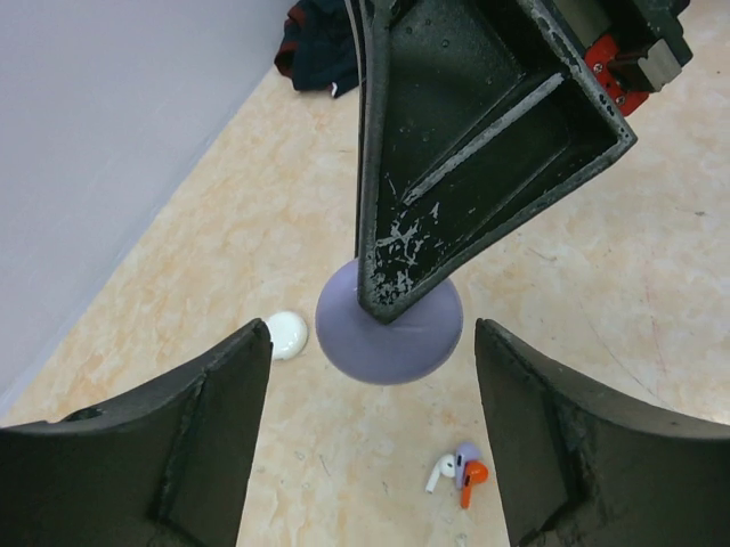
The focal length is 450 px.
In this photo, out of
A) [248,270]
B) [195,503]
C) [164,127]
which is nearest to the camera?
[195,503]

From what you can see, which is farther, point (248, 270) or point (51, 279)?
point (51, 279)

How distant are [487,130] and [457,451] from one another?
0.281 meters

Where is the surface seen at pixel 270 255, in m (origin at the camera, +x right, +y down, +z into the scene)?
(-0.114, -0.021, 0.508)

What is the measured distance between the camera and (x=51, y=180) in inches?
20.71

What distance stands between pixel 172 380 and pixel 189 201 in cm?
57.6

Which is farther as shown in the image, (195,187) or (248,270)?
(195,187)

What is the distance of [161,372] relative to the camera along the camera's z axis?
1.575 ft

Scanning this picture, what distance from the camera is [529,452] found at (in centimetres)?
9.6

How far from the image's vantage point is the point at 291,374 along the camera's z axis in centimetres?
42.1

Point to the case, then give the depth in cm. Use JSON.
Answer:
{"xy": [388, 335], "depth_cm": 13.5}

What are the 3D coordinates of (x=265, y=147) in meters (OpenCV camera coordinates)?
(-0.147, -0.176, 0.618)

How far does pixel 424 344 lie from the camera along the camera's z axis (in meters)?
0.139

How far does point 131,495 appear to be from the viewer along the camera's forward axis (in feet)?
0.217

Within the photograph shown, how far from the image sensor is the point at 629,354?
0.327 metres

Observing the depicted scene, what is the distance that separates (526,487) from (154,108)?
0.658m

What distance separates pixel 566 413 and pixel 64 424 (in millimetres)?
83

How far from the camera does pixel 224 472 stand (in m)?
0.105
